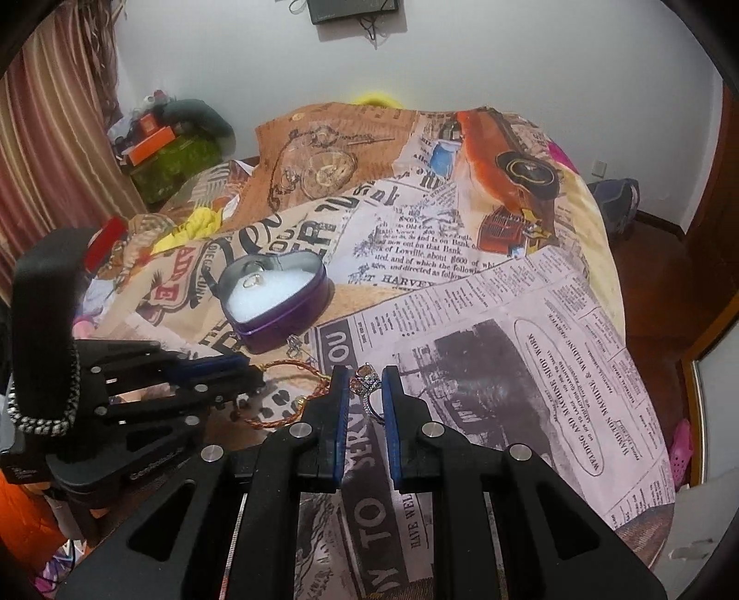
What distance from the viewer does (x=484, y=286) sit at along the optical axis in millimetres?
236

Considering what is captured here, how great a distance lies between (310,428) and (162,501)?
1.96 inches

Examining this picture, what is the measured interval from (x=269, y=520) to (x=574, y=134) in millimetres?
1670

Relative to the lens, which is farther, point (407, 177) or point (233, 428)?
point (407, 177)

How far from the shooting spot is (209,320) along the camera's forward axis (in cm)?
27.0

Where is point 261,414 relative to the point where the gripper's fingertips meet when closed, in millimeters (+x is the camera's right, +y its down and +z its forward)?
(-68, 38, 46)

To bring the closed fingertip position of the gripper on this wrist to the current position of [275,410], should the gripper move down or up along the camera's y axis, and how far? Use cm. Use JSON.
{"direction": "down", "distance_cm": 3.6}

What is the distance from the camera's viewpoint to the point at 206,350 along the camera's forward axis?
0.727ft

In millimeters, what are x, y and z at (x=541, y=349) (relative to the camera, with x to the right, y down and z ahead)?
(134, 33, 179)

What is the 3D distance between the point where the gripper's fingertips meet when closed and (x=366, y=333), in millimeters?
94

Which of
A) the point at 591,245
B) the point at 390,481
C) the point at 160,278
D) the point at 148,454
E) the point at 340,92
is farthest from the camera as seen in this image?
the point at 340,92

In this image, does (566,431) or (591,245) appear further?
(591,245)

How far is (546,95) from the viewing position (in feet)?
2.758

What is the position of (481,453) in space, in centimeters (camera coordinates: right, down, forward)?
(3.5, 4.3, 6.9)

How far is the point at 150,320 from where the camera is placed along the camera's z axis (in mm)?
282

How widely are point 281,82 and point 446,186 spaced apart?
4.397ft

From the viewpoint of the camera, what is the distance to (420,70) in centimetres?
96.0

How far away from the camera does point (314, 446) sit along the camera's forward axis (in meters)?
0.075

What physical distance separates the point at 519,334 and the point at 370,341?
0.380ft

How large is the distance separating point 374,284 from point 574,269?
0.674ft

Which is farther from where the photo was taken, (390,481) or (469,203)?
(469,203)

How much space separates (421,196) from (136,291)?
1.488 feet

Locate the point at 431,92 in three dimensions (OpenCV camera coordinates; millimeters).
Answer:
(335, -1005, 1039)

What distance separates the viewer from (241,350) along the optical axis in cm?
22.4

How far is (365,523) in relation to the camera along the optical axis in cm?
11.2

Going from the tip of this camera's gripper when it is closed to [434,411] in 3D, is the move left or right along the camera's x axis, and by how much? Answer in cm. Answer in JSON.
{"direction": "right", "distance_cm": 4.6}

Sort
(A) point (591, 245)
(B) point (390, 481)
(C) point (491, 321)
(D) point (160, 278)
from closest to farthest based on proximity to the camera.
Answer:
(B) point (390, 481) < (C) point (491, 321) < (D) point (160, 278) < (A) point (591, 245)
